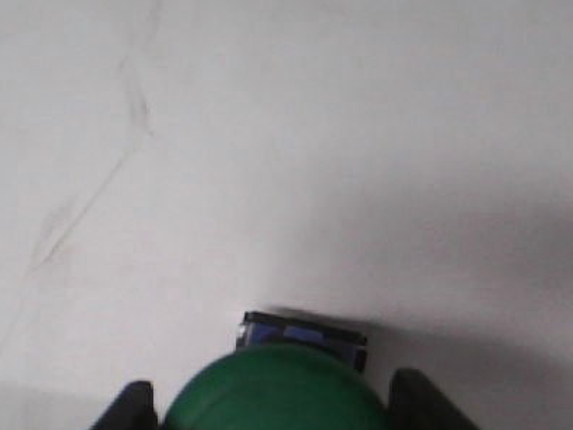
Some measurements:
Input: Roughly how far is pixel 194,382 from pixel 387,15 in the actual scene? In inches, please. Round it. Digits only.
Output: 5
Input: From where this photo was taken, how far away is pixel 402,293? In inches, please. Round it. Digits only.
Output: 7
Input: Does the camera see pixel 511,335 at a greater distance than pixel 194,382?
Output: Yes
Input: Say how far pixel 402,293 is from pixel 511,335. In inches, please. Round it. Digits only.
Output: 1
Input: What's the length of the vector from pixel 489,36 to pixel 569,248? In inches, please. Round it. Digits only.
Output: 2
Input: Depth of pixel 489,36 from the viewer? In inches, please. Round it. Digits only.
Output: 7
